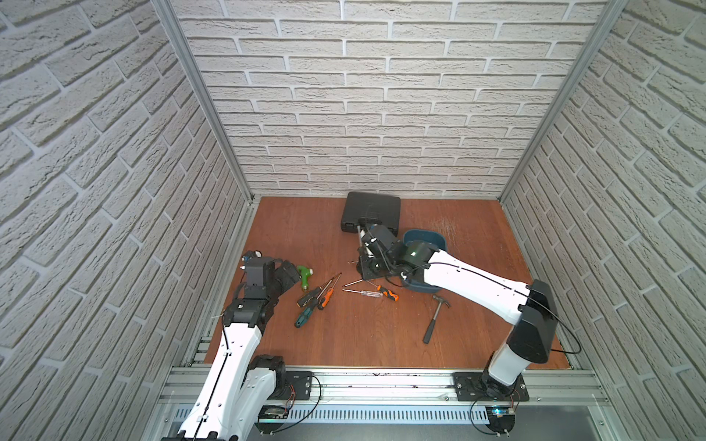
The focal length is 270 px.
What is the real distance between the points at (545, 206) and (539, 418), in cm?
67.8
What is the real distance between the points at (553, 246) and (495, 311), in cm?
63.7
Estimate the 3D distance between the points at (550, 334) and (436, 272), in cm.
22.0
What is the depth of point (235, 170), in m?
1.118
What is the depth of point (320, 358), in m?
0.808
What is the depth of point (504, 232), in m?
1.113
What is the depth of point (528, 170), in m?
1.089
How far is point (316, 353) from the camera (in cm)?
81.4
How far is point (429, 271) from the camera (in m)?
0.529
